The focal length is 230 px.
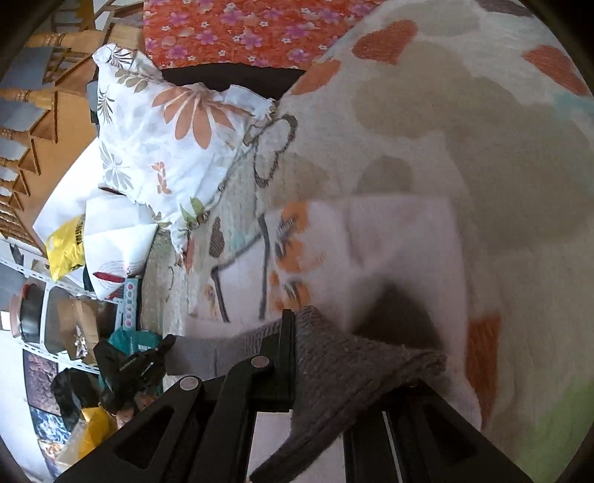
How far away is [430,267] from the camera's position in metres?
0.112

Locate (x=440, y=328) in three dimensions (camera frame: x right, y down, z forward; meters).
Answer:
(0.079, 0.039, 0.100)

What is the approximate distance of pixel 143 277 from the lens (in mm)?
751

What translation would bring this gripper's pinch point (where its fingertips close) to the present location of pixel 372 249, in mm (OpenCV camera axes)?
(50, -41, 13)

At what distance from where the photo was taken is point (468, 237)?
0.097 meters

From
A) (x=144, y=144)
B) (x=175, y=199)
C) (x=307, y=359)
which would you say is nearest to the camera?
(x=307, y=359)

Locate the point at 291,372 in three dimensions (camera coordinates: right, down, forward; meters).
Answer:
(0.000, 0.044, 0.079)

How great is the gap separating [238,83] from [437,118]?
33.6 cm

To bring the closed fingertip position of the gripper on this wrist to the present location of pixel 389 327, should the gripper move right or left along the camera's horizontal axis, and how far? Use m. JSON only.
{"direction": "right", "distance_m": 0.057}

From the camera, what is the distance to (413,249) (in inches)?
4.77

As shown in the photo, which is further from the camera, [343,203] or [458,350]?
[343,203]

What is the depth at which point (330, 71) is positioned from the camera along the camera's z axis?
0.208 metres

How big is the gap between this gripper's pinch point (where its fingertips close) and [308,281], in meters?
0.049

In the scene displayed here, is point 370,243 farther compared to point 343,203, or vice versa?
point 343,203

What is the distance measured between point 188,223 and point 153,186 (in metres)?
0.121

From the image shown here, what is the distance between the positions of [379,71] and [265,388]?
0.251 metres

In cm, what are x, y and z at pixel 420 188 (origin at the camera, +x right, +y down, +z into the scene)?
(8.0, -4.2, 12.4)

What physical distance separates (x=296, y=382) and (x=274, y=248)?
6.02 inches

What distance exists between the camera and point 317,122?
0.691 feet

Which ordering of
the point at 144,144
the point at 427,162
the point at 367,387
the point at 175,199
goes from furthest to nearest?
the point at 175,199
the point at 144,144
the point at 427,162
the point at 367,387

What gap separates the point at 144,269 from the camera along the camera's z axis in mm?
756

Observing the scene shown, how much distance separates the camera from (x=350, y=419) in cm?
5.6

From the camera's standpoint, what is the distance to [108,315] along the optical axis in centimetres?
85.9

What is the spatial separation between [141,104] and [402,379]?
1.509ft

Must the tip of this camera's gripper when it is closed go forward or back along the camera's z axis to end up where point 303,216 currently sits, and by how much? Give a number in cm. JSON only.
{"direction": "forward", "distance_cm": 6.1}

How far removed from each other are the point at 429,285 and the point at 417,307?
0.015m

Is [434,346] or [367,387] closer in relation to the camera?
[367,387]
